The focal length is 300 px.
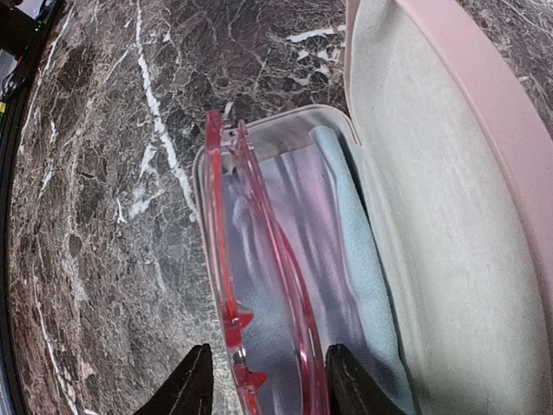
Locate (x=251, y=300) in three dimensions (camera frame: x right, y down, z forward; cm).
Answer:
(-0.9, 3.4, 10.5)

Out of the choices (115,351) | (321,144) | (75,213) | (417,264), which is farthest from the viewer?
(75,213)

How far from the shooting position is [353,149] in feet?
0.350

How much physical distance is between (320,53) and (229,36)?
0.062 m

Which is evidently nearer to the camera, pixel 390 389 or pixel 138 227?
pixel 390 389

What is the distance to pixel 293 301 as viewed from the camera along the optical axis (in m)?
0.097

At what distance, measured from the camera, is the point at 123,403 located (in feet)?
0.440

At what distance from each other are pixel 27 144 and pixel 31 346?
19.8cm

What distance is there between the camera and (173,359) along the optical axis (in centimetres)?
13.0

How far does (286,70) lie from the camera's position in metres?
0.142

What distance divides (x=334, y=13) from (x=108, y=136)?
163mm

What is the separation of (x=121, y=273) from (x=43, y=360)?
130mm

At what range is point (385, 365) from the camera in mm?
83

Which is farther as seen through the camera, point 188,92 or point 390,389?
point 188,92

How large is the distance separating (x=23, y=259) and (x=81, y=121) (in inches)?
5.16

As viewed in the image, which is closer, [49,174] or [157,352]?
[157,352]

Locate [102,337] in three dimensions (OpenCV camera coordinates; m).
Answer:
(-0.104, 0.079, 0.147)

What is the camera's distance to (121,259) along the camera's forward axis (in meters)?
0.152

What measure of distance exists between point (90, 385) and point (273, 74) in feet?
0.726

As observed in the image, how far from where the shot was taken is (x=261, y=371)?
3.87 inches

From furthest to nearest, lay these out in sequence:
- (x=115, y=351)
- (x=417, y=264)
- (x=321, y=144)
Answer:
(x=115, y=351)
(x=321, y=144)
(x=417, y=264)

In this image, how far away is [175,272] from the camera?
0.139 metres

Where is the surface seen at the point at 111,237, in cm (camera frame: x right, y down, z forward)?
(-9.8, 1.8, 15.8)
